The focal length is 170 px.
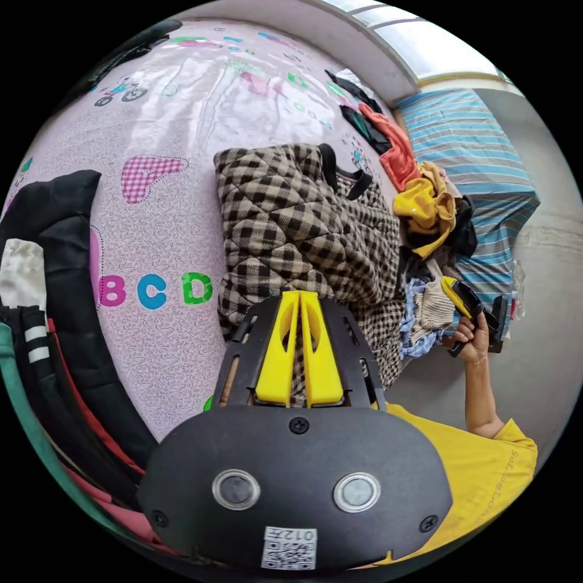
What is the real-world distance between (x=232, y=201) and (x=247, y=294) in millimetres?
99

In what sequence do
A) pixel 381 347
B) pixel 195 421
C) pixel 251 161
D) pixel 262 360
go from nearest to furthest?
pixel 195 421, pixel 262 360, pixel 251 161, pixel 381 347

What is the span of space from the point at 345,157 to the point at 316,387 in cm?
51.4

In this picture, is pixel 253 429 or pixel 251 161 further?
pixel 251 161

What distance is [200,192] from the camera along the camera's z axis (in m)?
0.17

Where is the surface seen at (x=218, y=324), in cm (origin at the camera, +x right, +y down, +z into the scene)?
(-9.1, 3.4, 19.1)

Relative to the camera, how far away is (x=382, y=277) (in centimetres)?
34.2

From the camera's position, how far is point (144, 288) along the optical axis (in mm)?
144

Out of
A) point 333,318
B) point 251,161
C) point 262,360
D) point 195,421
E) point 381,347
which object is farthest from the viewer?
point 381,347

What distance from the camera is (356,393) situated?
61 millimetres

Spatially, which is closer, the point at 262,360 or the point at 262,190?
the point at 262,360

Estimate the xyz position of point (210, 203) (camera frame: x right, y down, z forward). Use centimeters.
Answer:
(-10.4, -11.5, 17.8)

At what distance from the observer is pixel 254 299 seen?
16.9cm

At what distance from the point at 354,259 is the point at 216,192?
0.20 meters

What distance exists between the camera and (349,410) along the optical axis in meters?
0.05

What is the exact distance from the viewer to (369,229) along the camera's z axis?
0.917 feet

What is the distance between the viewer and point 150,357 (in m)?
0.15

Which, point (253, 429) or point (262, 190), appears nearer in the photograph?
point (253, 429)

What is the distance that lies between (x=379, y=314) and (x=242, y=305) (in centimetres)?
35.9

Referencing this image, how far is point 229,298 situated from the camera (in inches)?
6.63

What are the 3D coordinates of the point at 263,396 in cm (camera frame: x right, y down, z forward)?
(-1.3, 4.0, 6.1)

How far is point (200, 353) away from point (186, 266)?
0.10 m

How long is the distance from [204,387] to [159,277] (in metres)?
0.14
